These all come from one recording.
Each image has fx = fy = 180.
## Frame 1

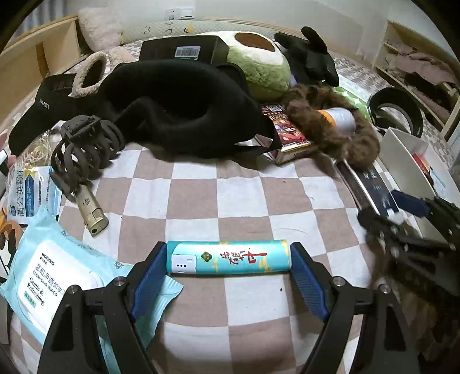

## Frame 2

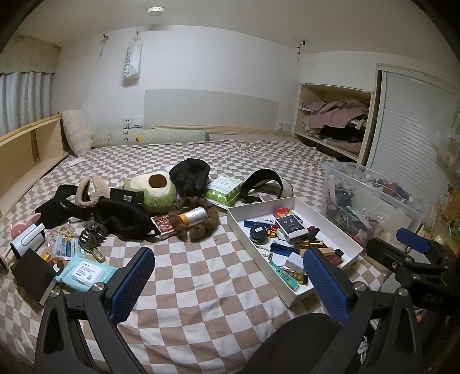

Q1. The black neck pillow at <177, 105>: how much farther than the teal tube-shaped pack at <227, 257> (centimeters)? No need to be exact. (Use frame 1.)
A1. 5

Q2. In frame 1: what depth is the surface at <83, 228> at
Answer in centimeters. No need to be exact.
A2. 11

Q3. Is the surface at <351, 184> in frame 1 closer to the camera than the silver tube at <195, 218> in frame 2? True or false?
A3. True

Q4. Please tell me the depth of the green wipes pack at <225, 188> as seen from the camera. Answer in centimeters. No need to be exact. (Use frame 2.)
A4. 61

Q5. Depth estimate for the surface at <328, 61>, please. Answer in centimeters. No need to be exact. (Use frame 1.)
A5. 22

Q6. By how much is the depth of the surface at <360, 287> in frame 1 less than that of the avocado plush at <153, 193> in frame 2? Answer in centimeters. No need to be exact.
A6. 42

